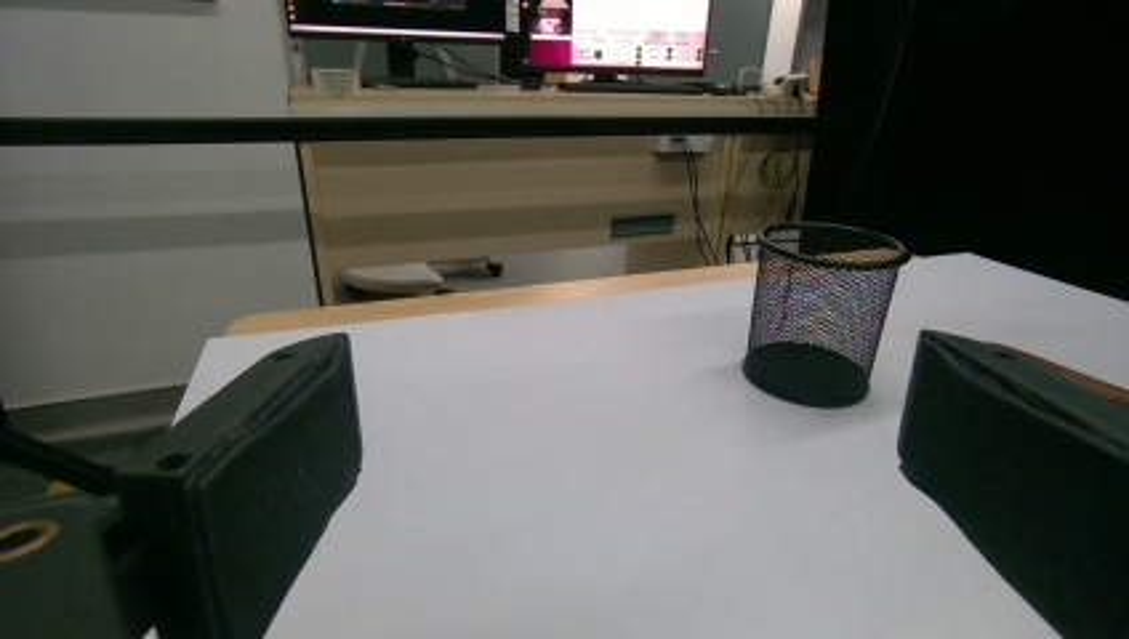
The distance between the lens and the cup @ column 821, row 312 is 34.3 cm.
